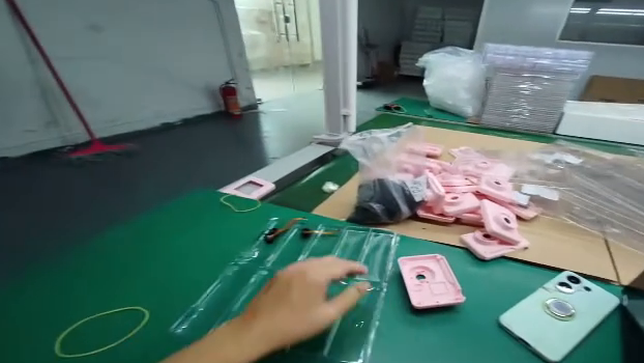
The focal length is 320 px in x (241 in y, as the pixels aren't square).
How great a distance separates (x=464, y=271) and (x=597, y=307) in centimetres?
17.5

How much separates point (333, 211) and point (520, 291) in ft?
1.184

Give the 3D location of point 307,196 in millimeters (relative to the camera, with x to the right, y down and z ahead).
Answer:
(-26, 43, 697)

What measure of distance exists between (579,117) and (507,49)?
0.408 m

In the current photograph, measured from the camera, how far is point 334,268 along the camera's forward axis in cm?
33.0

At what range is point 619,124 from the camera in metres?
0.943

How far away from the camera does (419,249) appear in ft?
1.576

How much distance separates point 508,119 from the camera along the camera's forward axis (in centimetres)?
108.2

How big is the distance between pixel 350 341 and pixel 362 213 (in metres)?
0.271

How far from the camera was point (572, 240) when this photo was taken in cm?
46.0

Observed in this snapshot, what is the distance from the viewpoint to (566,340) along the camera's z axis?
1.005ft

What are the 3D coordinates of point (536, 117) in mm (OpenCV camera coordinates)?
(758, -307, 1022)

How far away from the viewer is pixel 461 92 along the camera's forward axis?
4.044ft

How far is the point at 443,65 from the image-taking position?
1.231 m

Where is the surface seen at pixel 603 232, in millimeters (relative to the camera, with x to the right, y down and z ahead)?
(481, 116, 459)

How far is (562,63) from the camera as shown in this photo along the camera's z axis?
0.882 m

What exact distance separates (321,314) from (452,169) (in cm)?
50.2
